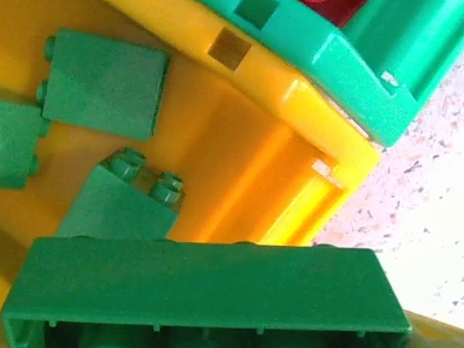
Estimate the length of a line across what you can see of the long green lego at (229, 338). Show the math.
Real size ≈ 6.4 cm
Endpoints: (5, 335), (406, 342)
Size in the image = √((406 − 5)² + (342 − 335)²) = 401 px
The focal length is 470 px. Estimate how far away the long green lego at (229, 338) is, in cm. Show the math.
Distance from the camera = focal length × real size ÷ size in the image = 470 × 6.4 ÷ 401 = 7.5 cm
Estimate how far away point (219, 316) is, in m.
0.069
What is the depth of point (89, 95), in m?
0.161
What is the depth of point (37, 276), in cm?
7.6
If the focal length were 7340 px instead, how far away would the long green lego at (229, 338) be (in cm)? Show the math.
Distance from the camera = focal length × real size ÷ size in the image = 7340 × 6.4 ÷ 401 = 117.1 cm
